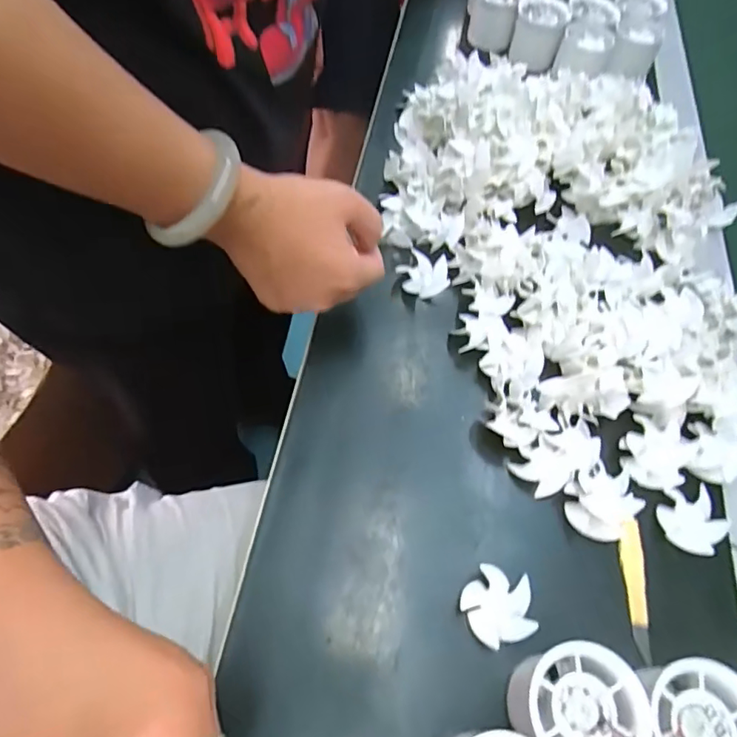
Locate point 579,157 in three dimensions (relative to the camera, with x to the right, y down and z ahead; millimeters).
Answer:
(173, -173, 440)

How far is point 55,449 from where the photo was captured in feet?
2.329

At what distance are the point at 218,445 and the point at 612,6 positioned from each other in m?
0.737

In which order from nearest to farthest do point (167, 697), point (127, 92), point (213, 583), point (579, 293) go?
point (167, 697)
point (127, 92)
point (579, 293)
point (213, 583)

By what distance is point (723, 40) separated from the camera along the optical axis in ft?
3.112

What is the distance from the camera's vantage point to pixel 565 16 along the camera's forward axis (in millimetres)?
552

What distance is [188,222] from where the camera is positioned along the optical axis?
0.289 meters

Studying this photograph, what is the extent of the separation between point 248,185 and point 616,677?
0.320 m

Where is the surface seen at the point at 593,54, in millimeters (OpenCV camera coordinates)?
(225, -315, 536)

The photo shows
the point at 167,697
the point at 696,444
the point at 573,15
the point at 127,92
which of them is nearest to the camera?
the point at 167,697

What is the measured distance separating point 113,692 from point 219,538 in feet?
0.932

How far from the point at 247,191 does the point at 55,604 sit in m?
0.219

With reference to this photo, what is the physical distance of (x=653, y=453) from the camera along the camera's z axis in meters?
0.355

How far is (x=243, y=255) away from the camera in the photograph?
13.12 inches

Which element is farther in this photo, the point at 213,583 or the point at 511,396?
the point at 213,583

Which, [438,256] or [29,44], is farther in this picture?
[438,256]

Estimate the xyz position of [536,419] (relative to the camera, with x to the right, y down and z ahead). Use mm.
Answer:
(113, 34, 362)

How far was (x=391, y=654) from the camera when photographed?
1.038 feet

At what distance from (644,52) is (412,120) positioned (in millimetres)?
255

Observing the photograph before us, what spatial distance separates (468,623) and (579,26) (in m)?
0.580

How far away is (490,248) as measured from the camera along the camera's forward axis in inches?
16.30

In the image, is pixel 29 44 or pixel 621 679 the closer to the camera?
pixel 29 44

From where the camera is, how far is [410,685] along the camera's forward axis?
0.308 meters
